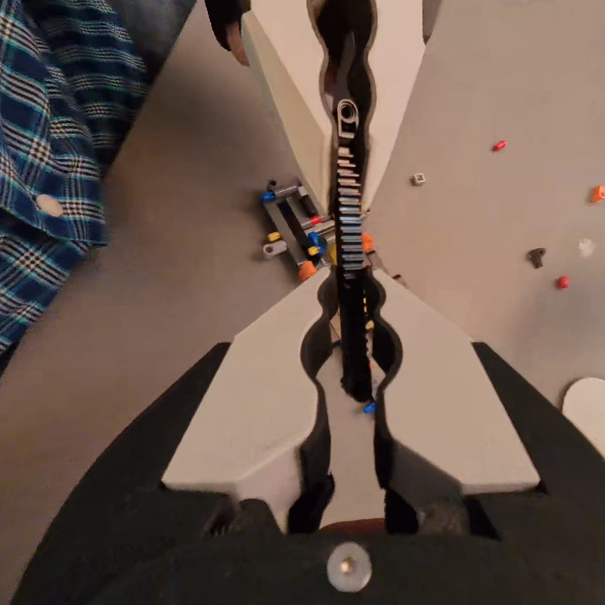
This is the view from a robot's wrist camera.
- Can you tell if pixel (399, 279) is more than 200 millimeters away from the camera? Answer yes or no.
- Yes
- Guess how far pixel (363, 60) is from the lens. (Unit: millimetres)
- Roughly 127 millimeters from the viewpoint.
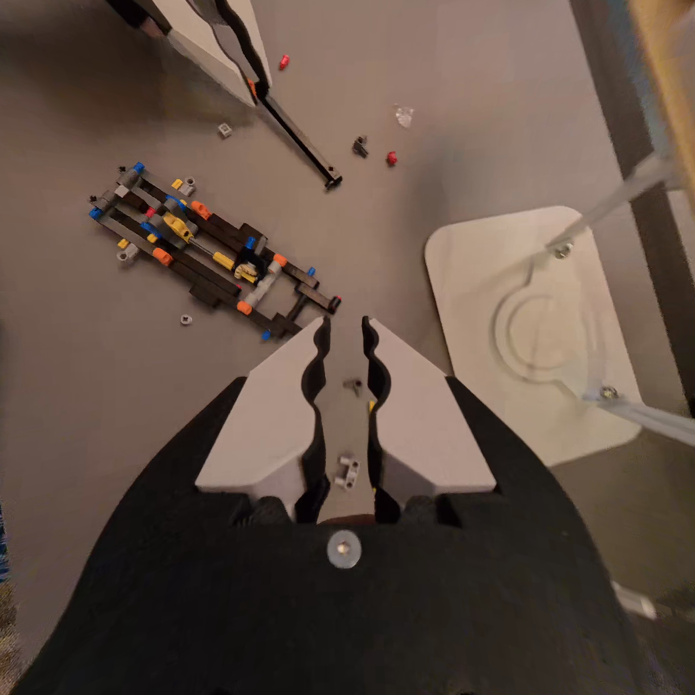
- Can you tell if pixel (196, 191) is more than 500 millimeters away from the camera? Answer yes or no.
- No
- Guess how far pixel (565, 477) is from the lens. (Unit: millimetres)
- Roughly 257 millimeters from the viewpoint.
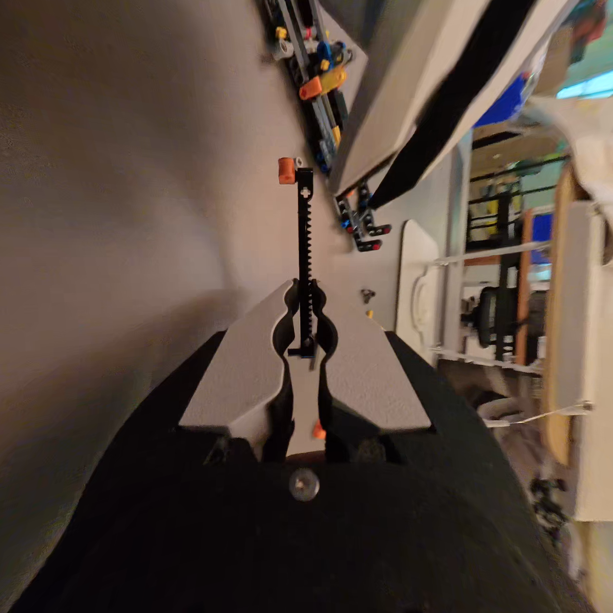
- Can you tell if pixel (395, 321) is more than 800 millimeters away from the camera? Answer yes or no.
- No
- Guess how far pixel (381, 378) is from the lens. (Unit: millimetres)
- Roughly 76 millimeters from the viewpoint.
